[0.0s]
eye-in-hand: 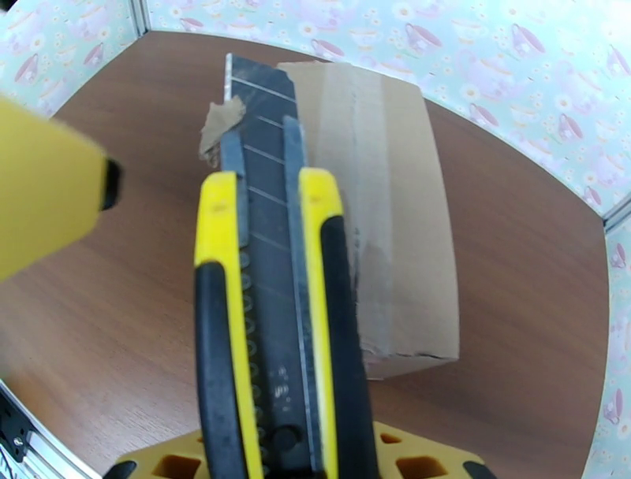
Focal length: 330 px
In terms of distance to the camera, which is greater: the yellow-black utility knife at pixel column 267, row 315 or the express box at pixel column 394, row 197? the express box
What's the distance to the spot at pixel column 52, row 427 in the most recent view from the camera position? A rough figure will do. 10 inches
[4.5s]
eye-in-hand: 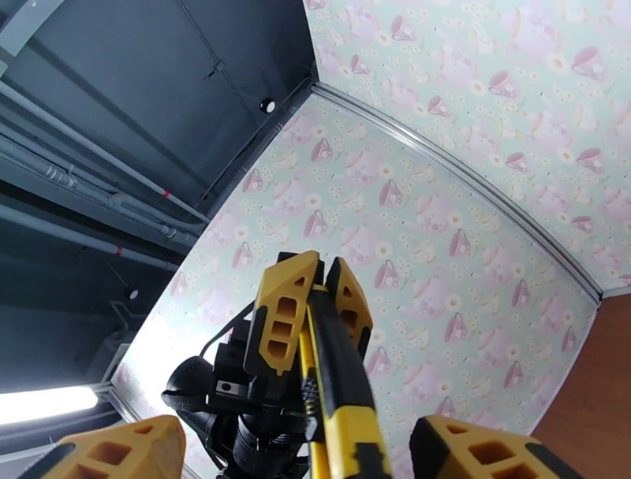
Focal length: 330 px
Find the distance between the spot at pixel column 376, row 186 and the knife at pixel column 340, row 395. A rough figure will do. 29 inches
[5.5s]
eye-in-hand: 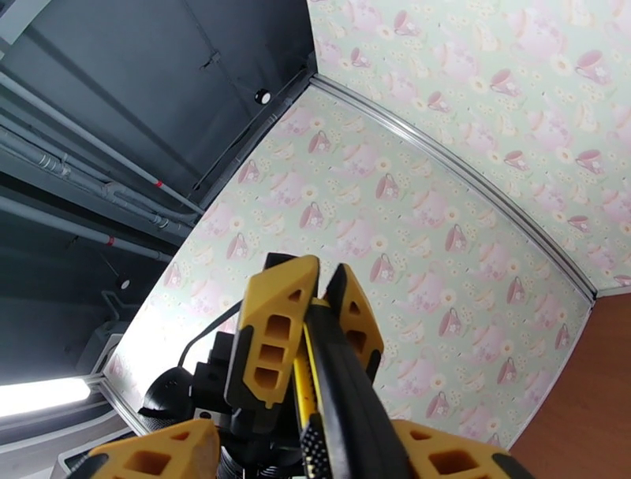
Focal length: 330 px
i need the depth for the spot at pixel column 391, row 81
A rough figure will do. 25 inches
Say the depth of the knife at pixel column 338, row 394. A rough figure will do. 3 inches
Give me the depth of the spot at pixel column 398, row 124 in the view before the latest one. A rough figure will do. 29 inches
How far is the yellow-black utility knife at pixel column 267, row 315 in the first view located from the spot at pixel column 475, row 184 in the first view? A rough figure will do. 18 inches
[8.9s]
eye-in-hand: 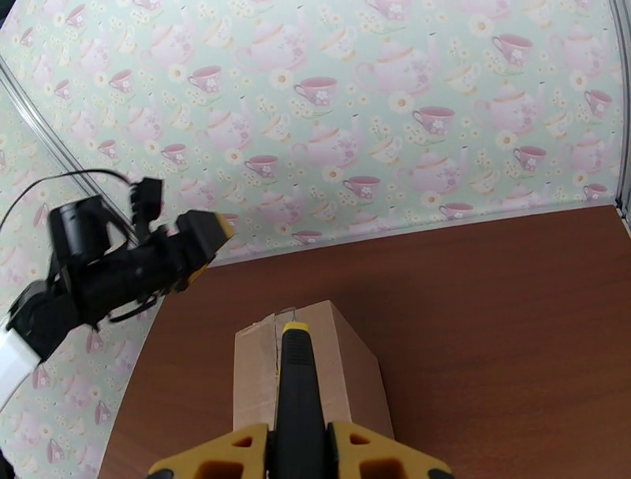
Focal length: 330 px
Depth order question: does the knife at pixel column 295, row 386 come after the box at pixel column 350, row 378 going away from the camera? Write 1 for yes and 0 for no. 0
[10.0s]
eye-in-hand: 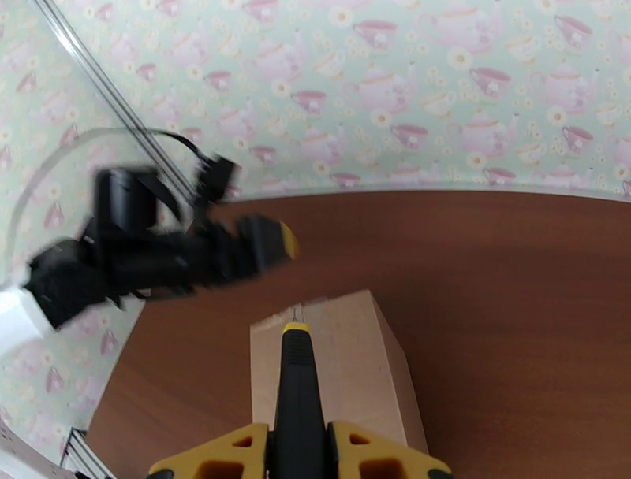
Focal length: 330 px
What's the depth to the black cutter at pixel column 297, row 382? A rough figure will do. 4 inches
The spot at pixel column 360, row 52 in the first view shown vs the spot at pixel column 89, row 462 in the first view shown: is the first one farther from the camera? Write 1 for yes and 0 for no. 1
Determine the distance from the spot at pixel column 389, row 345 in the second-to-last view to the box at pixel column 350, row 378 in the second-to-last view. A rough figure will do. 7 inches
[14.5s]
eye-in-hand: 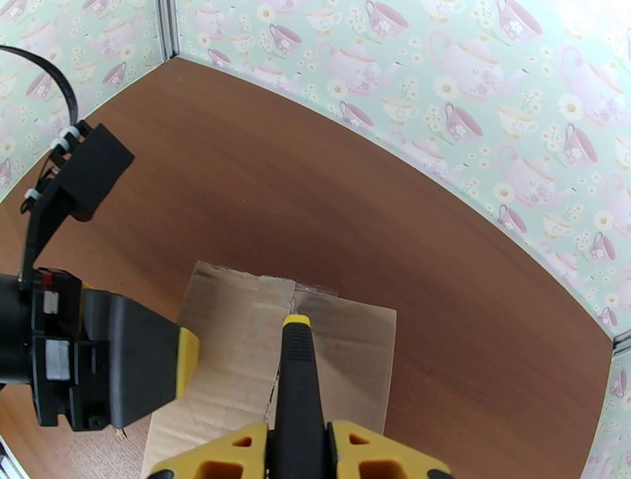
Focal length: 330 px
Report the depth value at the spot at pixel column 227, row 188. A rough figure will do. 17 inches
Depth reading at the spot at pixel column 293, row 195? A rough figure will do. 17 inches
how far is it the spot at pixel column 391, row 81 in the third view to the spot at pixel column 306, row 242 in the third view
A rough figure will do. 17 inches
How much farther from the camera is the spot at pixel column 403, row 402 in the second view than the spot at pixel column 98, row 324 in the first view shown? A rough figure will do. 14 inches
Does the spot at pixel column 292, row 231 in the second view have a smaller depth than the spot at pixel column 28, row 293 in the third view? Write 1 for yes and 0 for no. 1
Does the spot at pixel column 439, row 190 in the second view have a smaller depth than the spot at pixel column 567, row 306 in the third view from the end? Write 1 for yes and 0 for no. 0
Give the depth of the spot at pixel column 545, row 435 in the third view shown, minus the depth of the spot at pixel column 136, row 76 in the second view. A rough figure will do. -57 inches
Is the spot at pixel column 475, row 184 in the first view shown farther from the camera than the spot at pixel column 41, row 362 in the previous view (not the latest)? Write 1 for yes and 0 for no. 0
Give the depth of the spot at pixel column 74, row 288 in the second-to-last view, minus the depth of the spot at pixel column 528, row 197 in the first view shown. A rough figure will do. -8 inches
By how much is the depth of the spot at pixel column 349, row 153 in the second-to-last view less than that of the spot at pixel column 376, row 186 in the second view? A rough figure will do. 6 inches
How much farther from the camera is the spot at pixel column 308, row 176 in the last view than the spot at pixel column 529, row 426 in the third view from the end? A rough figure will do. 6 inches
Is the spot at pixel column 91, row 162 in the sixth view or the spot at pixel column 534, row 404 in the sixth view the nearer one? the spot at pixel column 91, row 162 in the sixth view
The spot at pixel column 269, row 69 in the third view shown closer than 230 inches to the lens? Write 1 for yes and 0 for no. 1
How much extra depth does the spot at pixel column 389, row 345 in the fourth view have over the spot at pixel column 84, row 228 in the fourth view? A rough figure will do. 8 inches
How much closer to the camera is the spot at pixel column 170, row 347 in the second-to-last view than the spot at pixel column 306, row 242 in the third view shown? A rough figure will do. 7 inches
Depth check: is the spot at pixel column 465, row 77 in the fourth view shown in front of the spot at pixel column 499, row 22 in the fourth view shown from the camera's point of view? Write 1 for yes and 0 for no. 0
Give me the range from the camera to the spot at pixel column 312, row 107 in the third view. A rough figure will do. 33 inches
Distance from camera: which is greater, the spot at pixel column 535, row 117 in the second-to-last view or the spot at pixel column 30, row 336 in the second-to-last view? the spot at pixel column 535, row 117 in the second-to-last view
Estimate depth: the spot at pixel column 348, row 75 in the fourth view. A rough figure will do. 17 inches
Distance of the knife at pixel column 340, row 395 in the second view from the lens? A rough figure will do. 3 inches
